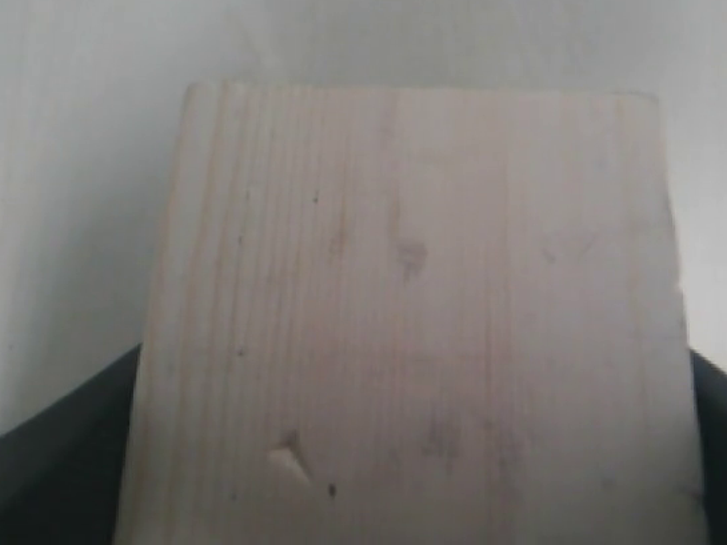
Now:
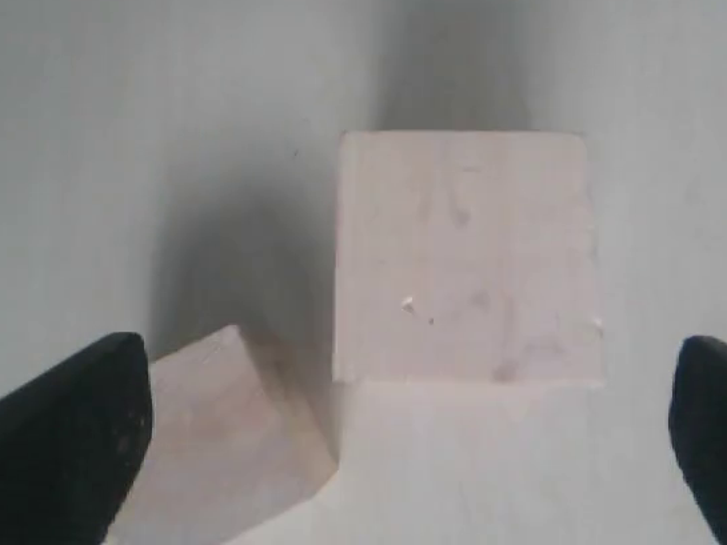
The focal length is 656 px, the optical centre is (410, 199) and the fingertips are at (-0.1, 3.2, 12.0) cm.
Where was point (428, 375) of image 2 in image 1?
out of view
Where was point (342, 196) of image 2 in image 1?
[174, 210]
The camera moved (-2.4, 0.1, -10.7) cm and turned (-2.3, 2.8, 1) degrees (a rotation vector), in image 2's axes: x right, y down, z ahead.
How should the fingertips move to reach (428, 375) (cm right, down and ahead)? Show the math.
Same point in image 1: out of view, so can't triangulate
Depth ≈ 19.0 cm
Right of the camera = (x − centre x) × depth ÷ focal length = (428 − 410) × 19.0 ÷ 656 = 0.5 cm
Down from the camera = (y − centre y) × depth ÷ focal length = (375 − 199) × 19.0 ÷ 656 = 5.1 cm
Offset = (right, down, depth) − fingertips = (0.5, 5.1, 19.0) − (-0.1, 3.2, 12.0) = (0.6, 1.9, 7.0) cm
Between the fingers? no
